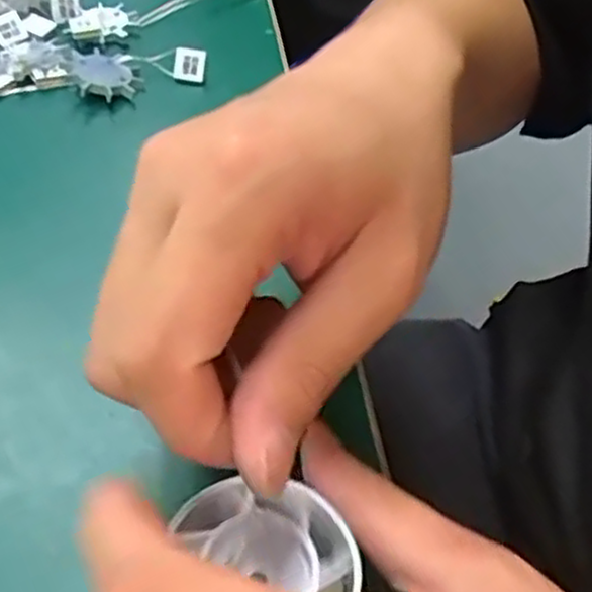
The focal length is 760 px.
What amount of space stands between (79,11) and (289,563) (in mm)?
332

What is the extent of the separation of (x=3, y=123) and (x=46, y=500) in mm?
199

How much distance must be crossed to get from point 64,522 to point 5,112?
0.216 m

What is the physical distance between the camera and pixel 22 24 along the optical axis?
39.3cm

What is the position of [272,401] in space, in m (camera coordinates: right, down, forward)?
(-0.006, 0.024, 0.175)

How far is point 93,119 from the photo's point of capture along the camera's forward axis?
35.8cm

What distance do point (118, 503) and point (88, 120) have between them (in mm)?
236

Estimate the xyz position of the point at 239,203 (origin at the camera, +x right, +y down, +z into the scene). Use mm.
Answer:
(-12, -20, 163)

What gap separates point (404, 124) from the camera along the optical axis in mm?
199

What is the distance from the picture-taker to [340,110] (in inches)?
7.24

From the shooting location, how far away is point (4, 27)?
1.262 feet

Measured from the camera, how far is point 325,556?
0.663ft

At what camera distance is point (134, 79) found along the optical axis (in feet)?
1.225

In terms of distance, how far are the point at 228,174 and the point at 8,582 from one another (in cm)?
13.6

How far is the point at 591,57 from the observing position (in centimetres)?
31.0

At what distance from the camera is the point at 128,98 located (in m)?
0.366

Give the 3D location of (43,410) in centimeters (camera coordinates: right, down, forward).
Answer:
(-8.4, 3.8, 25.6)
